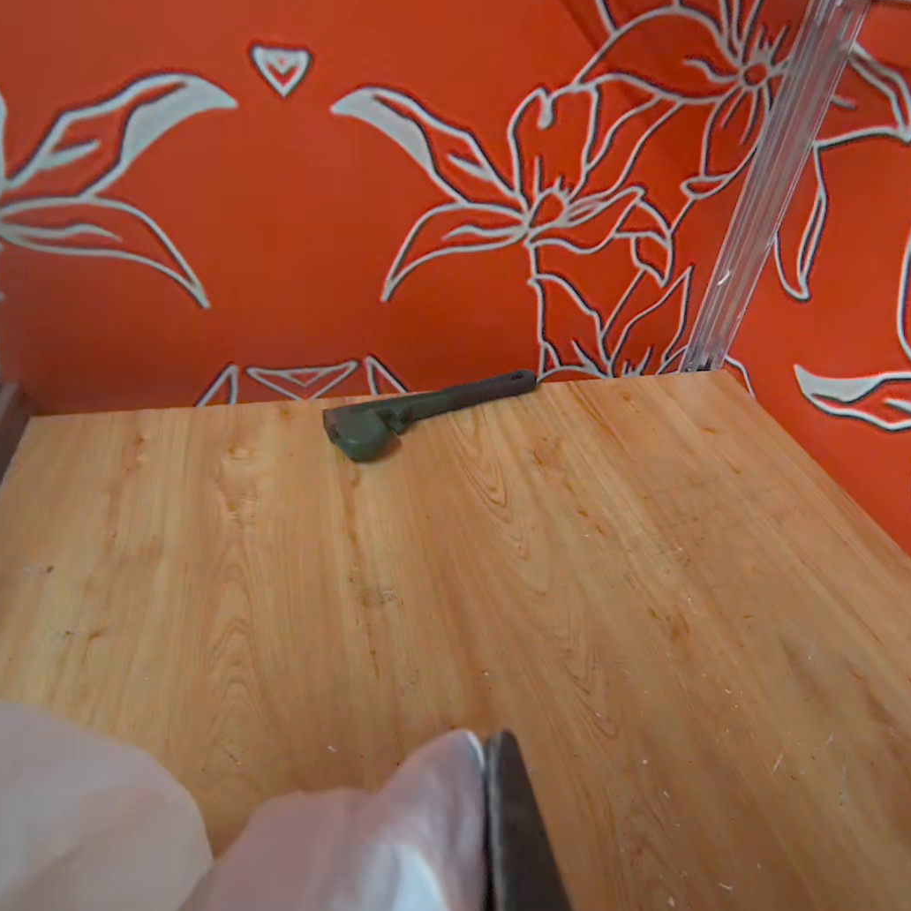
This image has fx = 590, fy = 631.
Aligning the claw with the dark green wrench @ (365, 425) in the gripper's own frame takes 11 cm left and 14 cm down.
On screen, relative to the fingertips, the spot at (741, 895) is lower.
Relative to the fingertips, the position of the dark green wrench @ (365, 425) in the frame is higher.
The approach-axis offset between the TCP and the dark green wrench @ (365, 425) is 41 cm.
